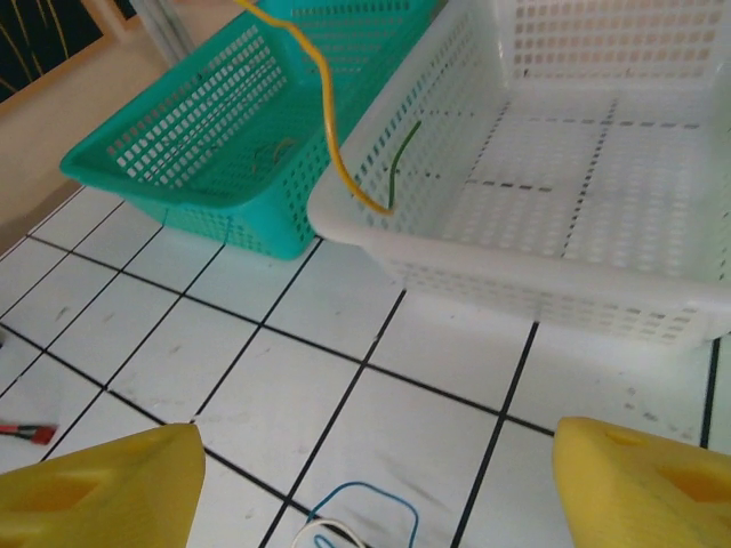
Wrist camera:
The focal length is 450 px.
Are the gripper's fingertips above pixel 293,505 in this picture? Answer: Yes.
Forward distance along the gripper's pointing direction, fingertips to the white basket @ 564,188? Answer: 295 millimetres.
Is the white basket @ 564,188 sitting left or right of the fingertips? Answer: Right.
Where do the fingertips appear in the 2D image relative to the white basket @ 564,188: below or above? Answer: Below.
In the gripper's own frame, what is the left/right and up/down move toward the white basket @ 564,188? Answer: 161 millimetres right, then 26 millimetres down.
